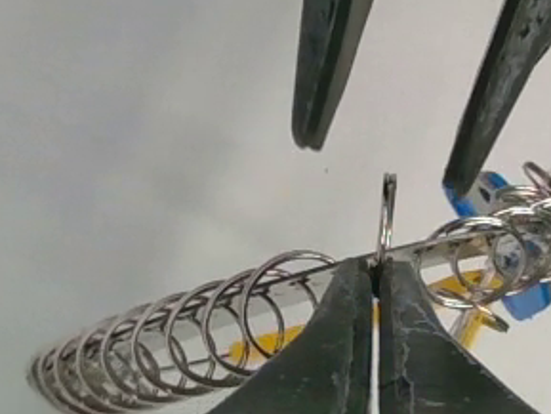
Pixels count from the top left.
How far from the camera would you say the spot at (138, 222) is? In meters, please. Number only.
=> 0.401
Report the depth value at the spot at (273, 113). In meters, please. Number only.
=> 0.406
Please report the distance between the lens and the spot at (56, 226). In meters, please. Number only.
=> 0.407
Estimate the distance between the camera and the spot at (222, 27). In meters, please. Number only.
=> 0.424
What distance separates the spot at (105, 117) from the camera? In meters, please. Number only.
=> 0.420
